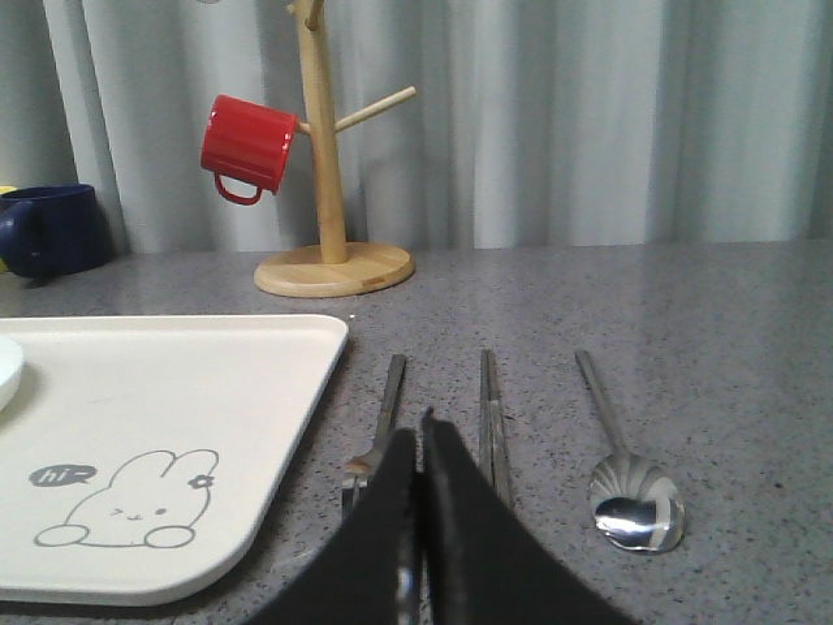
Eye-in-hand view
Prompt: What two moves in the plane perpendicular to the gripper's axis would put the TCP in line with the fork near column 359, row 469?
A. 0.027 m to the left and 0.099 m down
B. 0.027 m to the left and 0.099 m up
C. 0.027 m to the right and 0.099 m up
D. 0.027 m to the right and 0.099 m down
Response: A.

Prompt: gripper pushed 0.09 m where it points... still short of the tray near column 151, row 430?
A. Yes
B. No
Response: A.

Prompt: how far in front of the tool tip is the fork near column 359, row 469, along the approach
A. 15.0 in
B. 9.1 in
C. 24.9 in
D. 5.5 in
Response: D.

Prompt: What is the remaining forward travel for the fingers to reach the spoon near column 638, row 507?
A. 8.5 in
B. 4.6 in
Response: B.

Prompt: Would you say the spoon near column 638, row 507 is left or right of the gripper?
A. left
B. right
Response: B.

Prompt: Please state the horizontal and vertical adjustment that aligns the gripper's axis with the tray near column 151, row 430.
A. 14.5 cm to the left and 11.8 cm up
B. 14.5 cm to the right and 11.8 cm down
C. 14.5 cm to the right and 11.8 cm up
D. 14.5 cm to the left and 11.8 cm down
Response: D.

